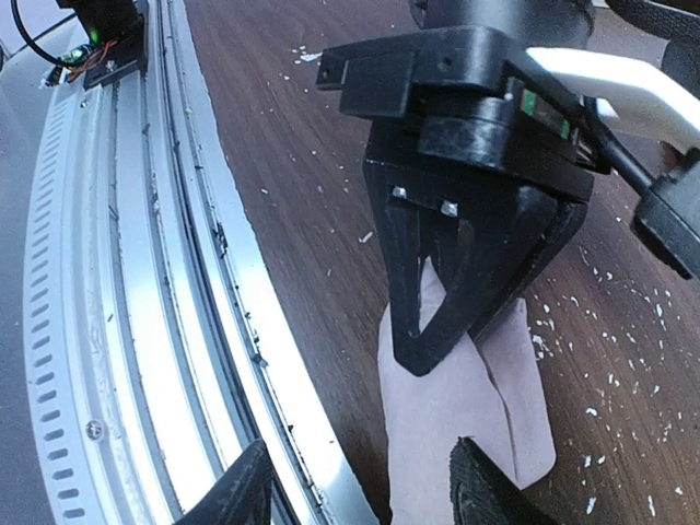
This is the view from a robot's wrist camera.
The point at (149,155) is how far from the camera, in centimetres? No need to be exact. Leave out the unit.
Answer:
23
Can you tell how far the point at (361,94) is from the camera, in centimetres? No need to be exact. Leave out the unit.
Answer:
9
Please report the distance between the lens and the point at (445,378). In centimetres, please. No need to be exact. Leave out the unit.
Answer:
12
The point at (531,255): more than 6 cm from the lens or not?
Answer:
yes
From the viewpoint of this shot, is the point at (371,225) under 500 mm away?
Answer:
yes
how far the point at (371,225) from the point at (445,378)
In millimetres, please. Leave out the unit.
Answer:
94
